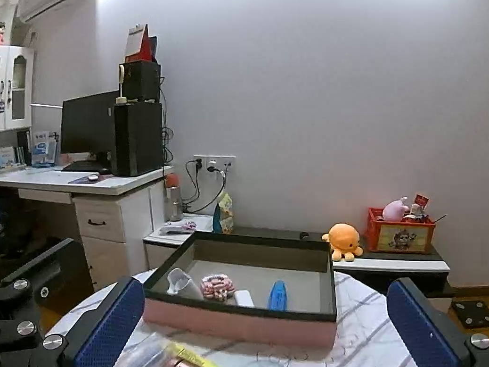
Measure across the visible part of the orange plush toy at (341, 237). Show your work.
Real size ≈ 18.1 cm
Edges: (335, 224), (352, 260)
Apparent size = √((352 − 335)² + (260 − 224)²) = 40 px
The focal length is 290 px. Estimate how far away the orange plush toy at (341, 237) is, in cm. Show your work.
Distance = focal length × real size / apparent size = 290 × 18.1 / 40 = 131.2 cm
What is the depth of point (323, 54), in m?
1.338
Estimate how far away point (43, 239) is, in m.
2.053
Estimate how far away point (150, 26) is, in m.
1.452
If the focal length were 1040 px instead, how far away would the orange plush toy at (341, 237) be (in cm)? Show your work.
Distance = focal length × real size / apparent size = 1040 × 18.1 / 40 = 470.6 cm
